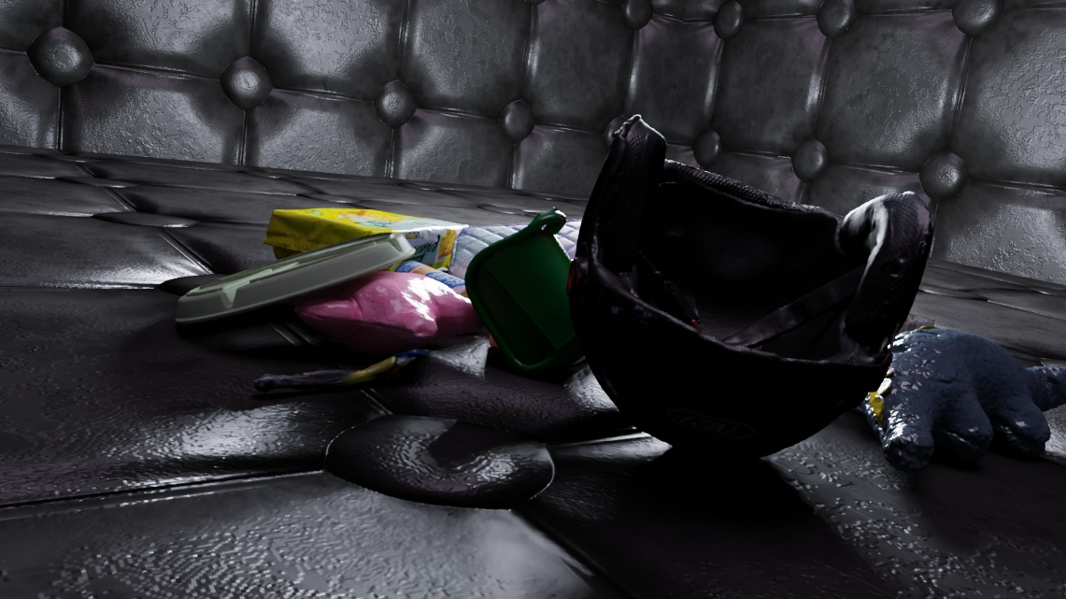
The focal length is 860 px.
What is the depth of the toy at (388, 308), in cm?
80.2
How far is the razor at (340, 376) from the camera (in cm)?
67.1
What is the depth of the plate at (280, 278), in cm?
81.8
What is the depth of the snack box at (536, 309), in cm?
86.9
